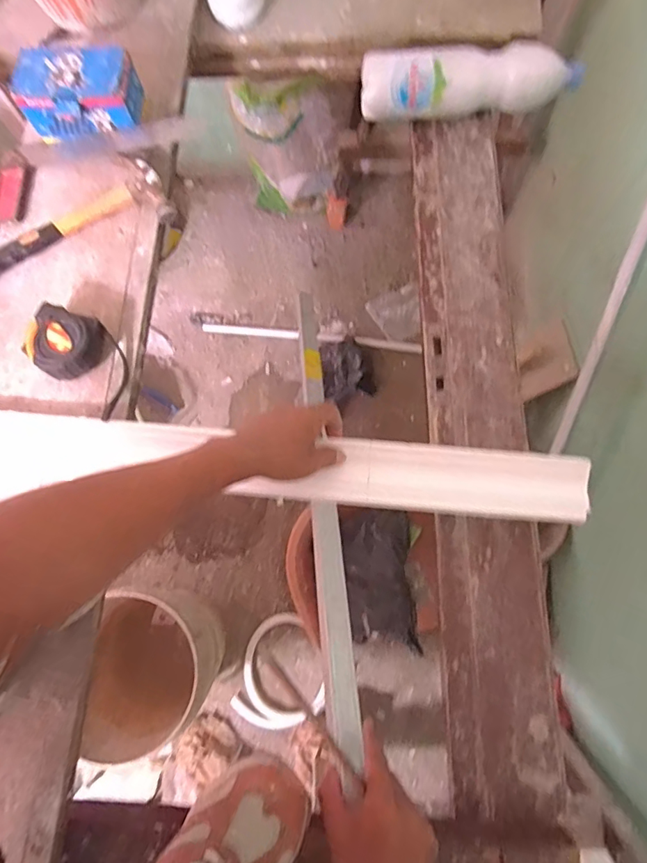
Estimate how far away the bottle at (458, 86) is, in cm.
73.1
